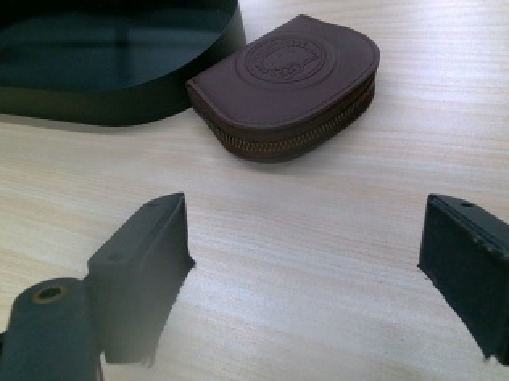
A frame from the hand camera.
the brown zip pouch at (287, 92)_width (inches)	4
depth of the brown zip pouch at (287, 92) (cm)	19
